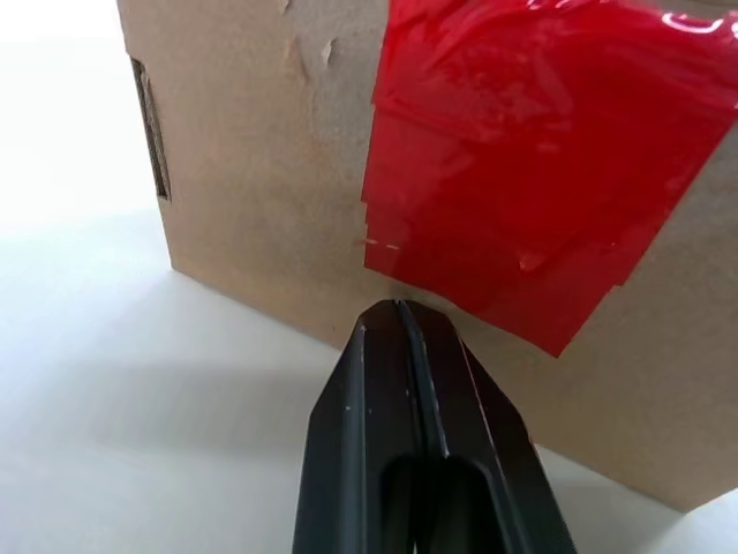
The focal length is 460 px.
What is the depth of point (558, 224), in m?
0.067
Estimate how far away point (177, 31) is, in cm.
8.1
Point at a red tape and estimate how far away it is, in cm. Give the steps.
Location: (531, 163)
Opposite edges: (368, 153), (686, 189)
Size in the image = √((686 − 368)² + (189 − 153)²) = 320 px
True size ≈ 4.6 cm
Distance = focal length × true size / size in the image = 460 × 4.6 / 320 = 6.6 cm
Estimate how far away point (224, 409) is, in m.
0.102
